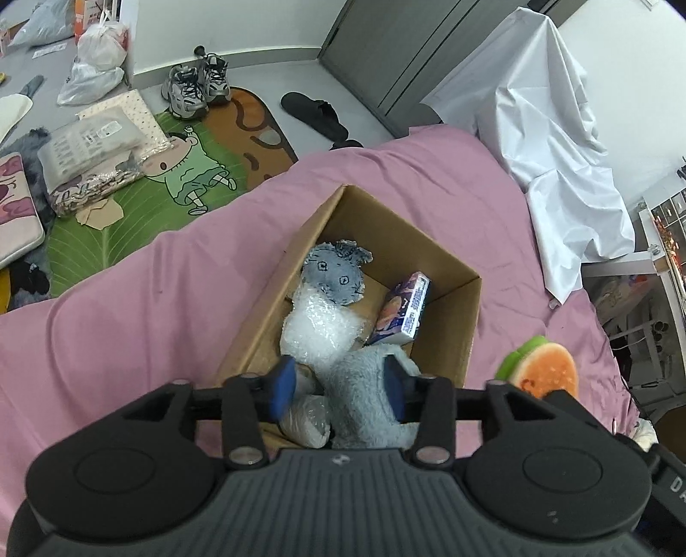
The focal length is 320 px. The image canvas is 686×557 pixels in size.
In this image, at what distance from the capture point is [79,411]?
0.543 ft

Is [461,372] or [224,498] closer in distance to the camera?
[224,498]

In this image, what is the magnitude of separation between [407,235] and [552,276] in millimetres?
365

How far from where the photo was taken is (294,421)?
0.206 m

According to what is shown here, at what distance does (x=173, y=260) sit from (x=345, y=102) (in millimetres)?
1205

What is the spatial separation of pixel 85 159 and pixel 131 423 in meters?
0.839

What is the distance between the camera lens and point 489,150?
0.566 meters

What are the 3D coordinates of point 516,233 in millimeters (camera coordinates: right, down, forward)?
(300, -90, 480)

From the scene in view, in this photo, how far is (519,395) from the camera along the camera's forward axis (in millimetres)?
81

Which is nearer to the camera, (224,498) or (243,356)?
(224,498)

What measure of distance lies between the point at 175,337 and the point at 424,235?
21.3cm

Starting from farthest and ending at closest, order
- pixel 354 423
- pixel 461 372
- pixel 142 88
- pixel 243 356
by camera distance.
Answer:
pixel 142 88
pixel 461 372
pixel 354 423
pixel 243 356

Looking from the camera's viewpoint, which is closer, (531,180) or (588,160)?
(531,180)

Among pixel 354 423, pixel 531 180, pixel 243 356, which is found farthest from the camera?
pixel 531 180

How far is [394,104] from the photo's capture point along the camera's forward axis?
1.136 m

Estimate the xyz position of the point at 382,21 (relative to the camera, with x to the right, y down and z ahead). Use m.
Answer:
(0.172, -1.065, 0.942)

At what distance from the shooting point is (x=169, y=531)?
0.115ft

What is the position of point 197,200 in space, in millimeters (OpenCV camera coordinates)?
(-360, -218, 733)

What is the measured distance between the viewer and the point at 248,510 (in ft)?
0.143

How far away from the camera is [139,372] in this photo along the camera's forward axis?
20.1 cm

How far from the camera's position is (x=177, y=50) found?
2.491ft

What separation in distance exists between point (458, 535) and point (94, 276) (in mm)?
313

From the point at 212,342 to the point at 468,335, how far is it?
0.652 feet
